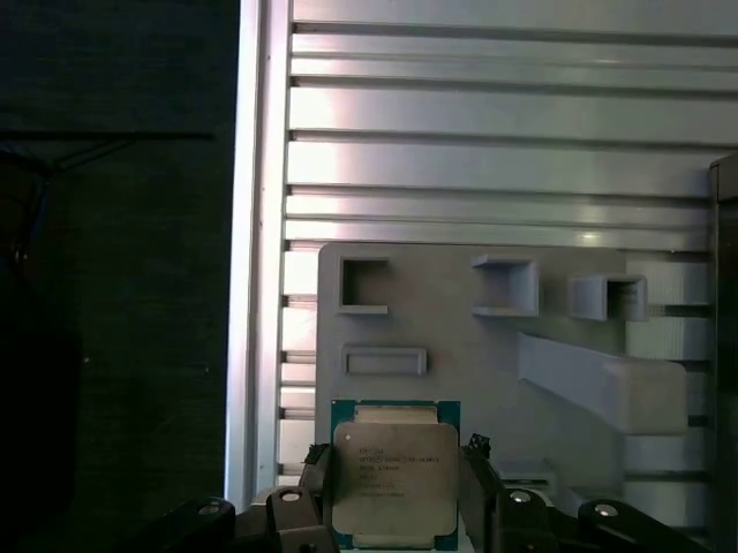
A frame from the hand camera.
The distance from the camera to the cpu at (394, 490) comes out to 0.15 meters.
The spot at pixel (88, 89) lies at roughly 1.18 meters from the camera.
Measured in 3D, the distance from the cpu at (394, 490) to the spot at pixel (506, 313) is 0.16 meters.
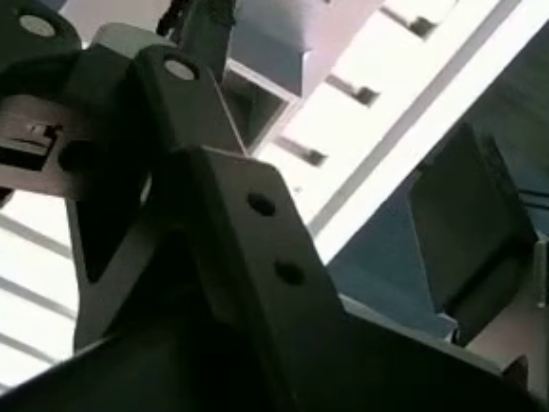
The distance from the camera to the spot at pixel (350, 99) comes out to 0.33 meters.
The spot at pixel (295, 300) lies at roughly 0.08 meters from the camera.
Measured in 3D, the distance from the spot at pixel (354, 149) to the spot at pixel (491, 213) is 0.22 meters.
